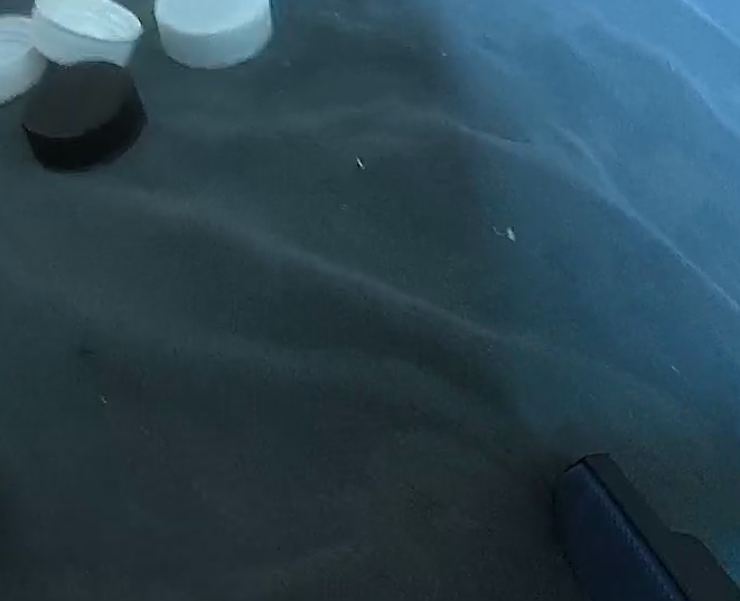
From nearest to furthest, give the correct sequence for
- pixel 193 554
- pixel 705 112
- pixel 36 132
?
pixel 193 554
pixel 36 132
pixel 705 112

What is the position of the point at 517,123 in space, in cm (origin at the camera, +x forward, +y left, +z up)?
(15.8, -3.6, 4.1)

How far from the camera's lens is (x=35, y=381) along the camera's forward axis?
0.116 metres

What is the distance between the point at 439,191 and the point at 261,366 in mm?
54

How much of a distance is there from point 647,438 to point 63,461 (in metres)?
0.103

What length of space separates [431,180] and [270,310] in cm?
4.6

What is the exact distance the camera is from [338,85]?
163 mm

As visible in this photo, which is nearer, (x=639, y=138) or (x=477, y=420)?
(x=477, y=420)

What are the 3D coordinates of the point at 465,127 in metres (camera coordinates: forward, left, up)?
(0.156, -0.023, 0.040)

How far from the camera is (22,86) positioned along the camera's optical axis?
16.0cm

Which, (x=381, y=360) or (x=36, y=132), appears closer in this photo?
(x=381, y=360)

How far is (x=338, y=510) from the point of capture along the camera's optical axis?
0.107 m

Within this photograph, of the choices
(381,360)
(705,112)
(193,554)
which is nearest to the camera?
(193,554)

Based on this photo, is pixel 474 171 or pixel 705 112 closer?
pixel 474 171

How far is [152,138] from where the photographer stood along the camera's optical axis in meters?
0.152

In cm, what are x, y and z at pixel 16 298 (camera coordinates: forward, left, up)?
(12.5, 7.0, 0.0)

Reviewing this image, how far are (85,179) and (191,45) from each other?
0.047 m

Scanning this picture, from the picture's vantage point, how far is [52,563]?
0.321 feet

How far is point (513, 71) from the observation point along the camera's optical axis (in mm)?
170

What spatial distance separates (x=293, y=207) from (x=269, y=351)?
0.111 feet

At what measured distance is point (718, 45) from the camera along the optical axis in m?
0.188

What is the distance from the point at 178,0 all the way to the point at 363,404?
12.2 centimetres

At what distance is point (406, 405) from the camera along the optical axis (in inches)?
4.61
